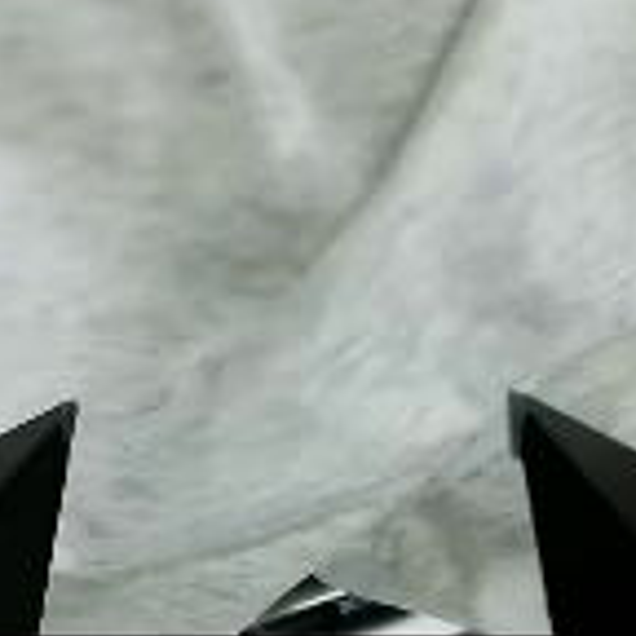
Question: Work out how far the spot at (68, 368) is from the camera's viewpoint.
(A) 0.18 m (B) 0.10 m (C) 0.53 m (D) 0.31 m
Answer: (D)

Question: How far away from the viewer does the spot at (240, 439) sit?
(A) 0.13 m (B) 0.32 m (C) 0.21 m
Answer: (B)

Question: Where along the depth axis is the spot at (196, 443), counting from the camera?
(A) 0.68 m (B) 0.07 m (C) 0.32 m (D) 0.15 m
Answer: (C)

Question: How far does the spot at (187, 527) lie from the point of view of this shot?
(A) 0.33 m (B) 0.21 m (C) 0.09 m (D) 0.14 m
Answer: (A)

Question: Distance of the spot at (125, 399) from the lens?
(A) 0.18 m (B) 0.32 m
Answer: (B)

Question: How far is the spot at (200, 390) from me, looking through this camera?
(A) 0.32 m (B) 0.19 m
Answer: (A)

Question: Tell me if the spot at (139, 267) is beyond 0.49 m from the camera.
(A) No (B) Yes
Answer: (A)

